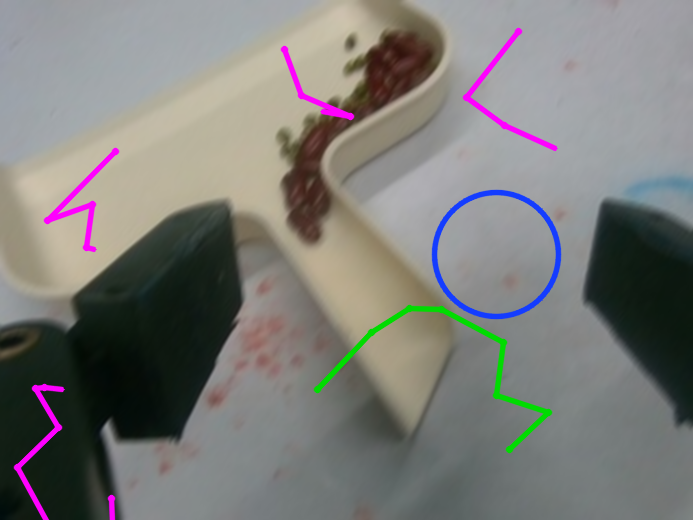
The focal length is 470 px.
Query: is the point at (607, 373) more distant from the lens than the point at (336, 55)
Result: No.
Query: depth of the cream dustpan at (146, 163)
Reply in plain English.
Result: The camera is separated from the cream dustpan at (146, 163) by 0.200 metres.
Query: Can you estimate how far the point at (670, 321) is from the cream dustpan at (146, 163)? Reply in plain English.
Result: Between the cream dustpan at (146, 163) and the point at (670, 321), the distance is 0.192 metres.
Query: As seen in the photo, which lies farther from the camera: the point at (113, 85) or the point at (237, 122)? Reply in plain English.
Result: In terms of distance to the camera, between the point at (113, 85) and the point at (237, 122) the larger belongs to the point at (113, 85).
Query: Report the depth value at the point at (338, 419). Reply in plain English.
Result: Judging by eye, the point at (338, 419) is 0.129 metres from the camera.
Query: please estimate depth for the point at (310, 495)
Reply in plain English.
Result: In this image, the depth of the point at (310, 495) is roughly 0.121 metres.
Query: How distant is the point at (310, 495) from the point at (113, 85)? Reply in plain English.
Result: The 3D distance between the point at (113, 85) and the point at (310, 495) comes to 0.209 metres.
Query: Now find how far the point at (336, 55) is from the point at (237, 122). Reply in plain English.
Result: The actual distance between the point at (237, 122) and the point at (336, 55) is close to 0.052 metres.
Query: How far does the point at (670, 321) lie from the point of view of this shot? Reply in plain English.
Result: Measured from the camera, the point at (670, 321) is 0.075 metres away.
